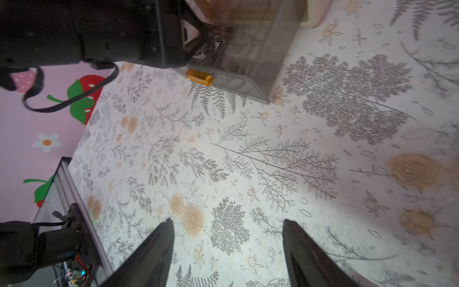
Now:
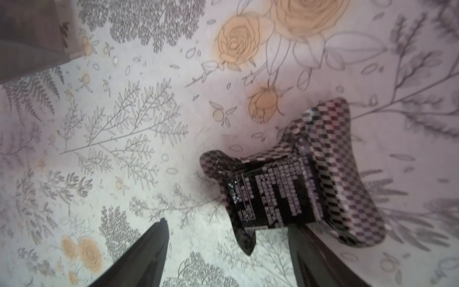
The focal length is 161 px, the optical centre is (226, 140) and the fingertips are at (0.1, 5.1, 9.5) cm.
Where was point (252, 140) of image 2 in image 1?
[393, 238]
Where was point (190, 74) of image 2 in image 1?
[359, 165]
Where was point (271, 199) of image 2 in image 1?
out of view
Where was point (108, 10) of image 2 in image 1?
[309, 90]
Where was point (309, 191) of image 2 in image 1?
out of view
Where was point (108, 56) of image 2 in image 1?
[293, 114]
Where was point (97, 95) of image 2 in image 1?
[268, 129]
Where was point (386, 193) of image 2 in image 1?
out of view
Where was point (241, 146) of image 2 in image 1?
[381, 235]
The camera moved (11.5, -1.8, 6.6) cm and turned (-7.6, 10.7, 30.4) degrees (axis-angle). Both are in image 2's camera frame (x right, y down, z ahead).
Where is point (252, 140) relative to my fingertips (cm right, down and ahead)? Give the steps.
Same point in image 1: (393, 238)
Lens distortion: small
With the camera's turn undone = (393, 238) rotated by (7.6, -10.7, -30.4) degrees = (353, 128)
Disparity in x = 353 - 252 = 101 px
Pixels from centre = 353 - 226 = 127 px
Depth = (focal length * move right - pixels from centre * move ahead) / disparity = (161 * 11.5 - 127 * 6.6) / 101 = (1851.5 - 838.2) / 101 = 1013.3 / 101 = 10.0 cm
Right of the camera = (x - centre x) * depth / focal length = (252 - 226) * 10.0 / 161 = 1.6 cm
Down from the camera = (y - centre y) * depth / focal length = (140 - 140) * 10.0 / 161 = 0.0 cm
From the fingertips = (right, down, depth) - fingertips = (1.6, 0.0, 10.0) - (0.1, 5.1, 9.5) = (1.5, -5.1, 0.5) cm
Between the fingers? no
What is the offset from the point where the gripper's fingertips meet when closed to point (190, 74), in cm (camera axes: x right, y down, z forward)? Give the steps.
Same point in image 1: (359, 165)
Lens distortion: small
With the camera's turn undone = (359, 165) rotated by (7.6, -10.7, -30.4) degrees = (307, 87)
Disparity in x = 307 - 190 = 117 px
Pixels from centre = 307 - 226 = 81 px
Depth = (focal length * move right - pixels from centre * move ahead) / disparity = (161 * 11.5 - 81 * 6.6) / 117 = (1851.5 - 534.6) / 117 = 1316.9 / 117 = 11.3 cm
Right of the camera ~ -2.5 cm
Down from the camera ~ -4.3 cm
From the fingertips = (right, down, depth) - fingertips = (-2.5, -4.3, 11.3) - (0.1, 5.1, 9.5) = (-2.6, -9.4, 1.8) cm
Between the fingers? no
